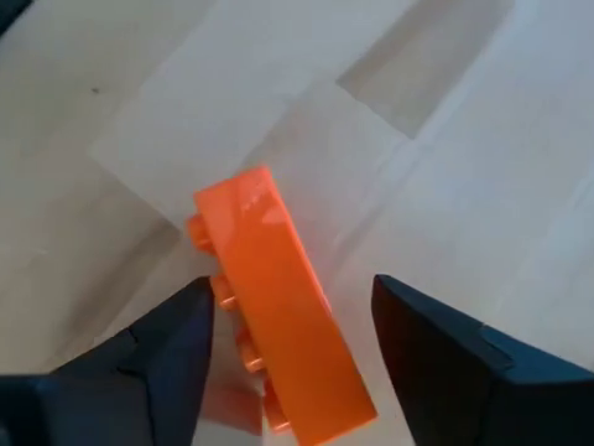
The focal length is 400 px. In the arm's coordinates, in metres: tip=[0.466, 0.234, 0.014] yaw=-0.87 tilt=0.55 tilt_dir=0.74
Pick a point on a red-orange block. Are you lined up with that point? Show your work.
Red-orange block: pixel (281, 323)
Where the gripper would land: (297, 292)
Error right in the image ≈ -0.005 m
Error up in the image ≈ -0.008 m
Image right, in the arm's axes = (cos(yaw), sin(yaw)) = (cos(-0.87), sin(-0.87)) = (0.645, -0.764)
Image up, in the arm's axes = (-sin(yaw), cos(yaw)) = (0.764, 0.645)
Move = error right · image right + error up · image up = -0.005 · (0.645, -0.764) + (-0.008) · (0.764, 0.645) = (-0.009, -0.001) m
Goal = tip + move = (0.466, 0.234) + (-0.009, -0.001) = (0.457, 0.233) m
Distance to move = √((-0.009)² + (-0.001)²) = 0.009 m
Lined up (within 0.02 m)? 0.009 < 0.02, so yes
